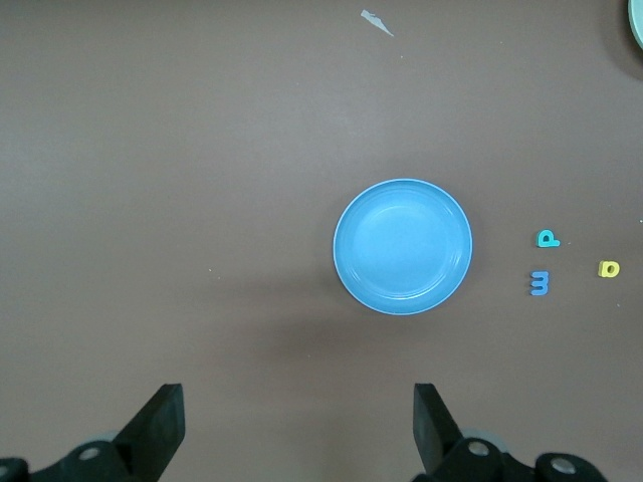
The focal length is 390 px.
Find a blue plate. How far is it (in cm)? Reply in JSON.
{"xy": [403, 245], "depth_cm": 56.9}
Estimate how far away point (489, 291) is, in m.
0.583
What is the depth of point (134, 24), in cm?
53.9
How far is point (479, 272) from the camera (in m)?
0.579
